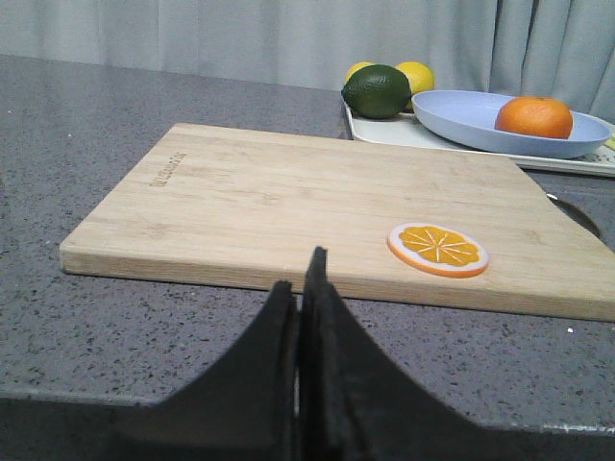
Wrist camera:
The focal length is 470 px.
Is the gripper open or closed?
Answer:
It looks closed.
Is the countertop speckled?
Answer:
Yes, it is.
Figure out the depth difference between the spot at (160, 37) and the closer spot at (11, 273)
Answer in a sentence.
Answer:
The depth gap between the spot at (11, 273) and the farther spot at (160, 37) is 48.4 cm.
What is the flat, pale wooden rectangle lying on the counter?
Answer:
It is a cutting board.
